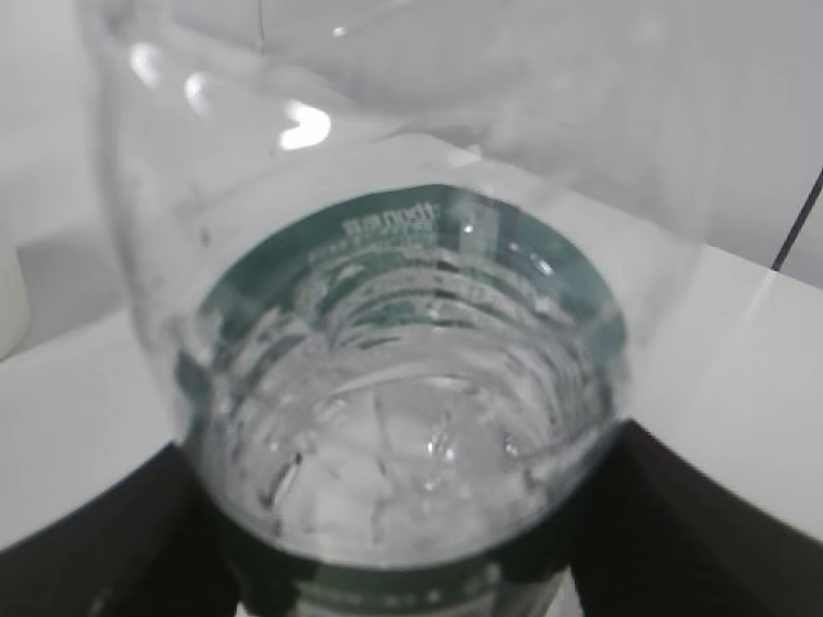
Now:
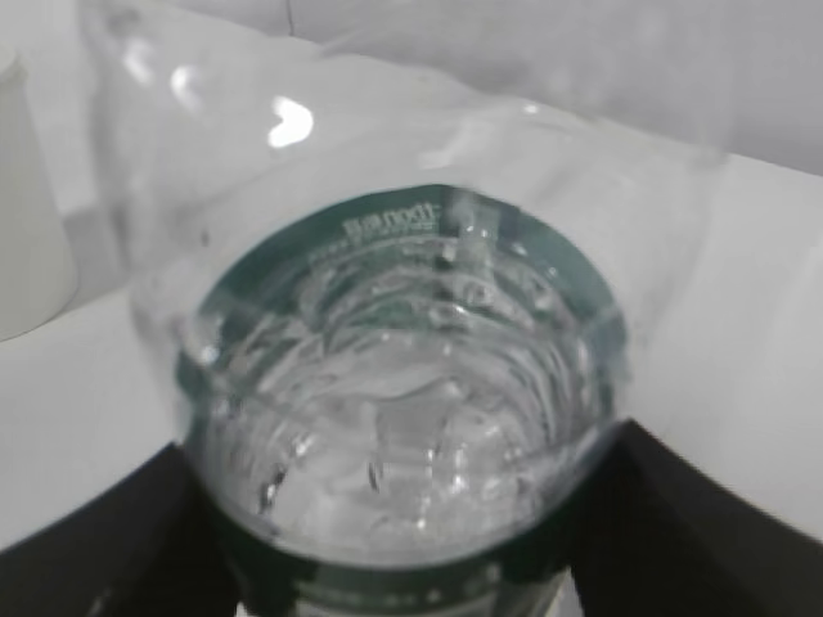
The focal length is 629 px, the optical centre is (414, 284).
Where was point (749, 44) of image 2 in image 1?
[692, 132]
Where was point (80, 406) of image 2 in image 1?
[26, 461]
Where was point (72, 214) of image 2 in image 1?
[28, 245]
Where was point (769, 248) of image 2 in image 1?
[695, 331]
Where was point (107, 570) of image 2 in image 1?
on the gripper
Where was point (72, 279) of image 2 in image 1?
[25, 323]
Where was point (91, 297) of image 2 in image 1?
[43, 341]
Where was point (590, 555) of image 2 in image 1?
on the gripper
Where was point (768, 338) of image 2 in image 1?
[685, 424]
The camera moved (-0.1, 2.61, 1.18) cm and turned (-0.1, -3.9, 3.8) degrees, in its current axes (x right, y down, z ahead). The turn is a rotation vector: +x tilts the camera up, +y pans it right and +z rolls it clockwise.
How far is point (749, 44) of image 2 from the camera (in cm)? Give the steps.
Same point in image 1: (692, 132)
Lens distortion: small
Without the rotation = (692, 132) rotated by (0.1, 3.9, -3.8) degrees = (734, 106)
Parallax in y = 106 − 44 = 62 px
Pixels from centre = 106 − 284 = -178 px
Depth = (focal length × move down − pixels from centre × move ahead) ÷ parallax = (629 × 2.61 − (-178) × 1.18) ÷ 62 = (1641.69 − (-210.04)) ÷ 62 = 1851.73 ÷ 62 = 29.9 cm
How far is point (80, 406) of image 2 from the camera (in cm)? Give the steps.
Same point in image 1: (26, 461)
Lens distortion: small
Without the rotation = (26, 461) rotated by (0.1, 3.9, -3.8) degrees = (95, 476)
Parallax in y = 476 − 406 = 70 px
Pixels from centre = 476 − 284 = 192 px
Depth = (focal length × move down − pixels from centre × move ahead) ÷ parallax = (629 × 2.61 − 192 × 1.18) ÷ 70 = (1641.69 − 226.56) ÷ 70 = 1415.13 ÷ 70 = 20.2 cm
